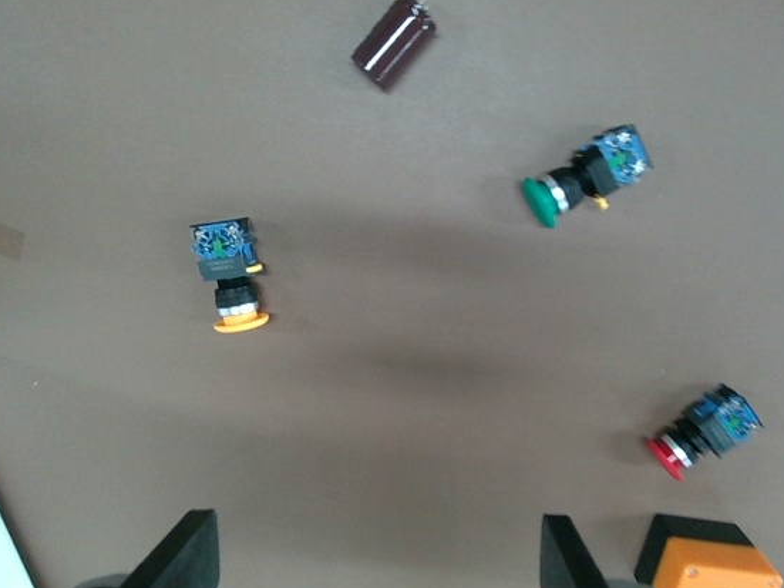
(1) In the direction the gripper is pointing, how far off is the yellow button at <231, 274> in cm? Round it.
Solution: 23
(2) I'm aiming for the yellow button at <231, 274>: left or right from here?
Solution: left
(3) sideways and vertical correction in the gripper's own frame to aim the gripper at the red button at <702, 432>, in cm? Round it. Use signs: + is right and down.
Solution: (23, 5)
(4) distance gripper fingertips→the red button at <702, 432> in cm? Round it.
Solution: 34
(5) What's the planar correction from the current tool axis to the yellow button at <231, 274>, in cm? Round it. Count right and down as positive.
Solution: (-12, -7)
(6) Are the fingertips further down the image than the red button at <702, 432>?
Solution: yes
